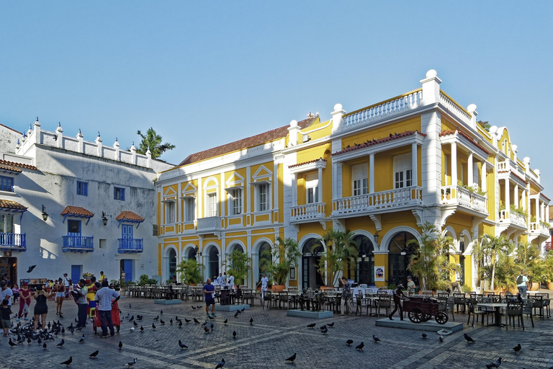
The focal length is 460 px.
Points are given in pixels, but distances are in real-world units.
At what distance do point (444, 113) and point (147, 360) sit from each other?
1707cm

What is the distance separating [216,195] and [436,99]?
16935 millimetres

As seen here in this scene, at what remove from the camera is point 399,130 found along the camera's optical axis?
22.3 meters

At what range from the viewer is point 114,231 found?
110 ft

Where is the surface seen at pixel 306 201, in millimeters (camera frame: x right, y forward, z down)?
(1720, 26766, 974)

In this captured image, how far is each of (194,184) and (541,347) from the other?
86.3ft

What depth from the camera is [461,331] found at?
13289 mm

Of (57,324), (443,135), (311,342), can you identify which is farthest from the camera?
(443,135)

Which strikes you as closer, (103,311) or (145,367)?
(145,367)

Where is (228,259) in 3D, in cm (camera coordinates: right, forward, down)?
(-313, 3036, 491)

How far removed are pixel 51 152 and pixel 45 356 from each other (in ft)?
73.9

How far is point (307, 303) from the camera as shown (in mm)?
18781

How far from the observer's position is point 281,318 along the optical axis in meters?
16.9

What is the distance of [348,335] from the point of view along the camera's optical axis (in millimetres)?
13078

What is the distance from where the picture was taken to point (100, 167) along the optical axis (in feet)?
109

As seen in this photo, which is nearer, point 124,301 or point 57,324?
point 57,324

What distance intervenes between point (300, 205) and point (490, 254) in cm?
999

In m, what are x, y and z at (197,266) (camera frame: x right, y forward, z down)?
(-5.40, 31.86, 5.60)

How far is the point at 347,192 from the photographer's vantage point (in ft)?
79.9

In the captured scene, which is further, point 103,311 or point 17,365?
point 103,311

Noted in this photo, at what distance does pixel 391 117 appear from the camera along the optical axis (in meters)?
22.3

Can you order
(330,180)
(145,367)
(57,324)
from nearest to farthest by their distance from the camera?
(145,367), (57,324), (330,180)

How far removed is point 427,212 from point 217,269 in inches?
649
